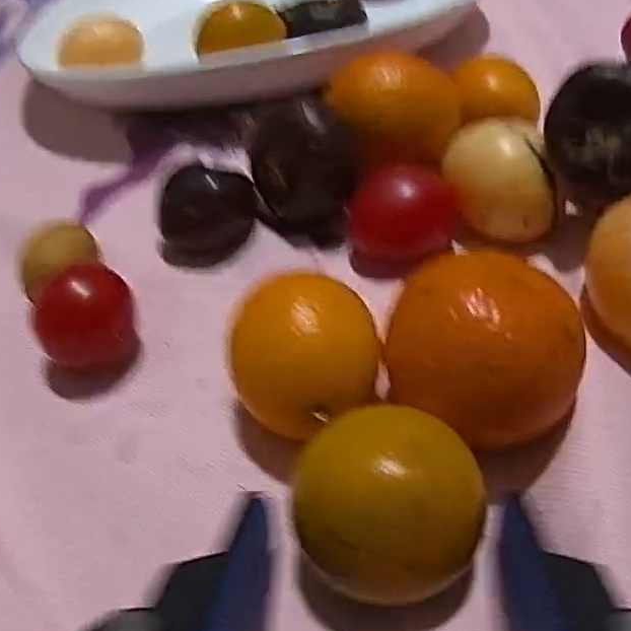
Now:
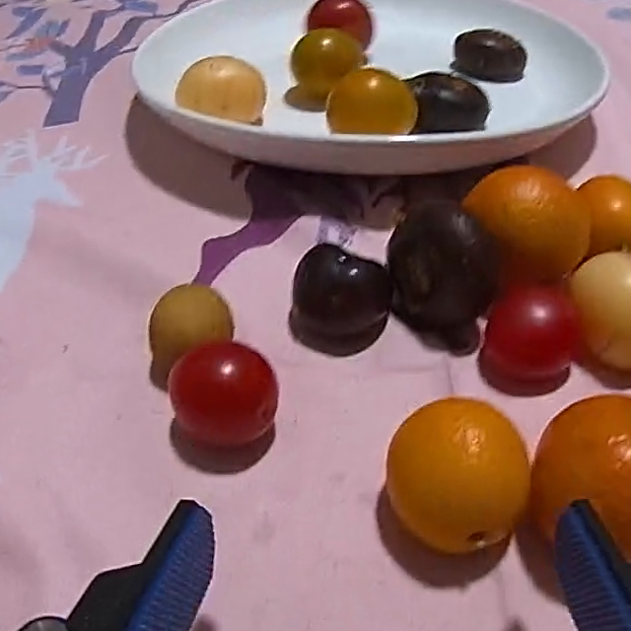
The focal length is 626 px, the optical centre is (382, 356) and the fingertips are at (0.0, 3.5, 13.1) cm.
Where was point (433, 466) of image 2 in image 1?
[268, 346]
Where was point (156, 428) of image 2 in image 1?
[29, 365]
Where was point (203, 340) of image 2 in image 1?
[61, 268]
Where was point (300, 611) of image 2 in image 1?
[160, 525]
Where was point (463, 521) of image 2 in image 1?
[300, 397]
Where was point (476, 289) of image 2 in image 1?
[335, 178]
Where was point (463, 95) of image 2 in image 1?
[338, 13]
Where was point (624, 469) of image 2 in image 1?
[481, 326]
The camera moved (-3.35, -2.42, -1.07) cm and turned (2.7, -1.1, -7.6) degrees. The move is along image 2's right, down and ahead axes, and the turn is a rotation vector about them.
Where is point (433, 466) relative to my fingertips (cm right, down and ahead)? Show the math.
Match in image 1: (268, 346)
Lens distortion: small
Without the rotation = (268, 346) rotated by (-2.7, 1.1, 7.6) degrees = (281, 361)
Disparity in x = 281 − 433 = -152 px
Pixels from centre = 281 − 382 = -101 px
Depth = (focal length × move right − pixels from centre × move ahead) ÷ disparity = (626 × (-3.35) − (-101) × (-1.07)) ÷ (-152) = (-2097.1 − 108.07) ÷ (-152) = -2205.17 ÷ (-152) = 14.5 cm
Right of the camera = (x − centre x) × depth ÷ focal length = (433 − 382) × 14.5 ÷ 626 = 1.2 cm
Down from the camera = (y − centre y) × depth ÷ focal length = (466 − 356) × 14.5 ÷ 626 = 2.5 cm
Offset = (right, down, depth) − fingertips = (1.2, 2.5, 14.5) − (0.0, 3.5, 13.1) = (1.2, -1.0, 1.4) cm
Between the fingers? no
